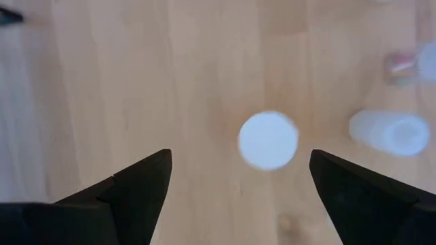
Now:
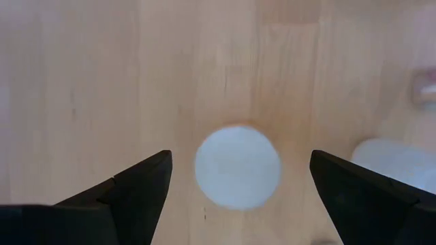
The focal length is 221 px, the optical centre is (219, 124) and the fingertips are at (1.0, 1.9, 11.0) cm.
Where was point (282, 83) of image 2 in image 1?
[287, 78]
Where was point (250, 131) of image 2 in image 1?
[272, 115]
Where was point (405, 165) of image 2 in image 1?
[387, 125]
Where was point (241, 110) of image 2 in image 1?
[259, 102]
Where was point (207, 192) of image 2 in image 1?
[255, 162]
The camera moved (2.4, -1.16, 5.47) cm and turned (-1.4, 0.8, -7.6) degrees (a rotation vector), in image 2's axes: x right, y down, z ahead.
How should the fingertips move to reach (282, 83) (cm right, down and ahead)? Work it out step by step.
In image 1: (287, 78)
Lens distortion: small
With the camera's turn undone = (287, 78) rotated by (1.4, -0.8, 7.6) degrees = (290, 82)
Shift in x = 290 - 282 = 8 px, too small to triangulate
Depth by eye ~ 17.2 cm
Right of the camera = (x - centre x) * depth / focal length = (282 - 219) * 17.2 / 221 = 4.9 cm
Down from the camera = (y - centre y) * depth / focal length = (83 - 124) * 17.2 / 221 = -3.2 cm
Offset = (right, down, depth) - fingertips = (4.9, -3.2, 17.2) - (1.0, 1.9, 11.0) = (3.9, -5.1, 6.2) cm
Is that point where the fingertips would close? no
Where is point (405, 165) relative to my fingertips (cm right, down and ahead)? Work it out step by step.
In image 1: (387, 125)
Lens distortion: small
With the camera's turn undone = (387, 125) rotated by (1.4, -0.8, 7.6) degrees = (381, 141)
Shift in x = 381 - 405 = -24 px
Pixels from centre = 381 - 219 = 162 px
Depth = (focal length * move right - pixels from centre * move ahead) / shift = (221 * 2.4 - 162 * 5.47) / (-24) = (530.4 - 886.14) / (-24) = -355.74 / (-24) = 14.8 cm
Right of the camera ~ 12.6 cm
Down from the camera ~ 2.8 cm
Offset = (right, down, depth) - fingertips = (12.6, 2.8, 14.8) - (1.0, 1.9, 11.0) = (11.6, 0.9, 3.8) cm
Is that point where the fingertips would close? no
